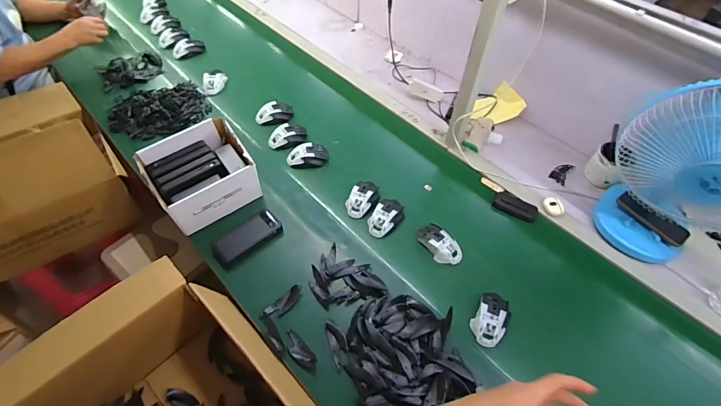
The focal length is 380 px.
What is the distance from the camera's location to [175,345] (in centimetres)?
83.3

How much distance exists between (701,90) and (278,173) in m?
0.922

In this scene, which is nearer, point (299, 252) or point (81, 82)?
point (299, 252)

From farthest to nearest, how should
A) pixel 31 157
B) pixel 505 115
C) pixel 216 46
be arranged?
pixel 216 46 > pixel 505 115 > pixel 31 157

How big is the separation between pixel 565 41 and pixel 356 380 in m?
0.954

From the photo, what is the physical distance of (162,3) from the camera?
1.571 meters

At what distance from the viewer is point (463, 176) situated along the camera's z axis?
1.065m

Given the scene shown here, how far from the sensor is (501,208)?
1.002 metres

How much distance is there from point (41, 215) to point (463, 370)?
1.136 meters

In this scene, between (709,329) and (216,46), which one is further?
(216,46)

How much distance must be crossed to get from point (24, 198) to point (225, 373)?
0.695 m

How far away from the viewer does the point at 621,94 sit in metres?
0.970

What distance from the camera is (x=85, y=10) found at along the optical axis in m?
1.457

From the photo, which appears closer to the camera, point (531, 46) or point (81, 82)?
point (531, 46)

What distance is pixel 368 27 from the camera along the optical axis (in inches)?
59.63

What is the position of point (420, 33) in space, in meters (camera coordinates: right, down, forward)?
(0.219, -0.616, 1.391)

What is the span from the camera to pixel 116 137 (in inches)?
44.56

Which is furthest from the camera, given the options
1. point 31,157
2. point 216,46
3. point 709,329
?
point 216,46

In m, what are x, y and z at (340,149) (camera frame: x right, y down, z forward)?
(-0.059, -0.156, 1.118)

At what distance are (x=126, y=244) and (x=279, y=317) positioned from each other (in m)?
0.689

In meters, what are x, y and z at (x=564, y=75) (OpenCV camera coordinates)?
(0.554, -0.346, 1.033)

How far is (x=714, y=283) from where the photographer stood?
90.0 centimetres

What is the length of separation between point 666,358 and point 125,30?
1968 mm
